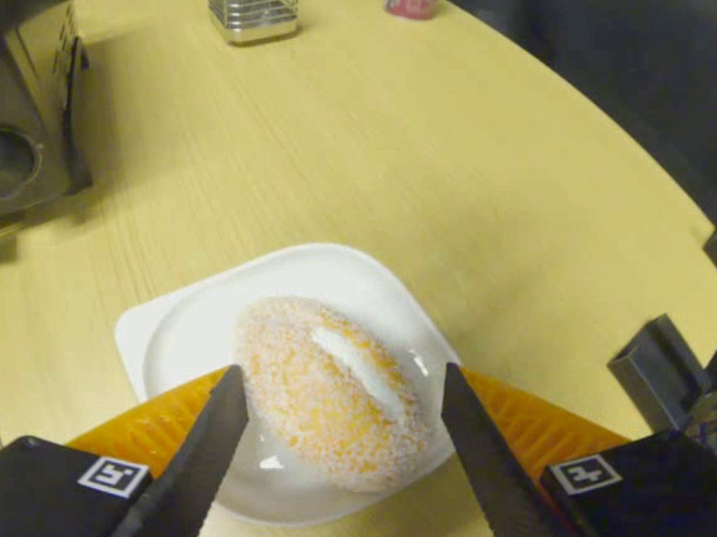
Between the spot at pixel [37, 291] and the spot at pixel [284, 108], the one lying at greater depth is the spot at pixel [284, 108].
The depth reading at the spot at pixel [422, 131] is 11.2 in.
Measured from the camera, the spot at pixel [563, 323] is 8.6 in away.
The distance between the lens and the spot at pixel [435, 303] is 8.6 in.
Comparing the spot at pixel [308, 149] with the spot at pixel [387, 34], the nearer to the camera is the spot at pixel [308, 149].
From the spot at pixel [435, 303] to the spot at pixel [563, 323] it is 3.1 in.
